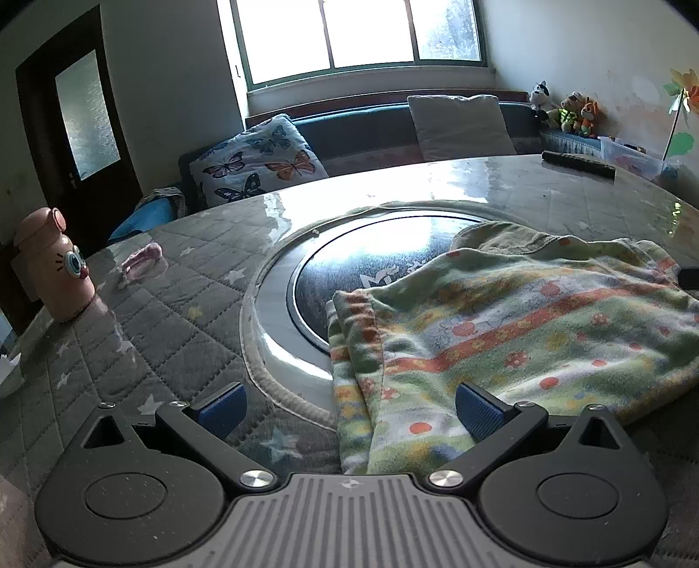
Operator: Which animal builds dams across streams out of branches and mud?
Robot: A beaver
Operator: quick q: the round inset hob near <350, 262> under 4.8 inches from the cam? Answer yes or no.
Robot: No
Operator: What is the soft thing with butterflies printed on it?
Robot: A cushion
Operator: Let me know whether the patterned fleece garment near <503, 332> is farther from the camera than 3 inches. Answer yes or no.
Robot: Yes
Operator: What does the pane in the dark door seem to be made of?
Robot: It seems to be made of frosted or textured glass.
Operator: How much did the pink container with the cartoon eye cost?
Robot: Can't tell from the photo
